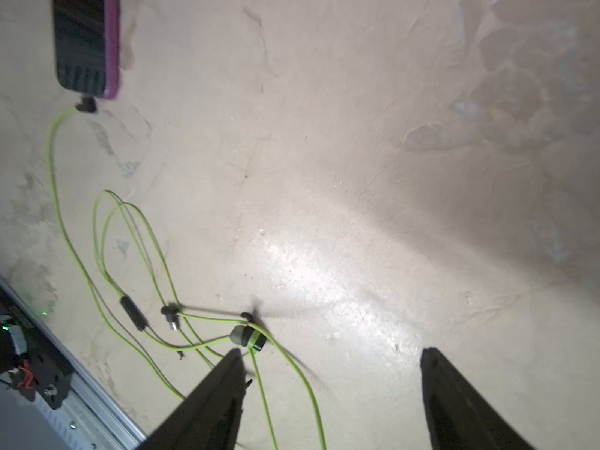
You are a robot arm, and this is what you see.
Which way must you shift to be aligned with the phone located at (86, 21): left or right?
left
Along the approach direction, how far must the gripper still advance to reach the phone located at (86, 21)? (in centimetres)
18.6 cm
